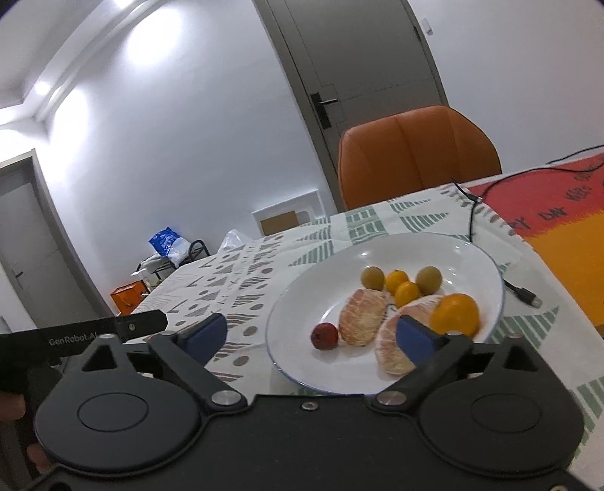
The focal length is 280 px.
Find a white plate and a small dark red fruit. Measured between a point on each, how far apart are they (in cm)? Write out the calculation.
White plate: pixel (315, 297), depth ≈ 28.9 cm
Small dark red fruit: pixel (324, 336), depth ≈ 23.1 cm
Difference in the image plane ≈ 2.5 cm
Depth difference = 28.9 − 23.1 = 5.8 cm
Distance = √(difference in the image plane² + depth difference²) = √(2.5² + 5.8²) = 6.3 cm
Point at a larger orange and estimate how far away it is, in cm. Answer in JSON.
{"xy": [456, 312], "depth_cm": 17.3}
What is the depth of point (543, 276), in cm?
18.6
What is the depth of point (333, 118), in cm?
154.3
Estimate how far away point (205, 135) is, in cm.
166.5
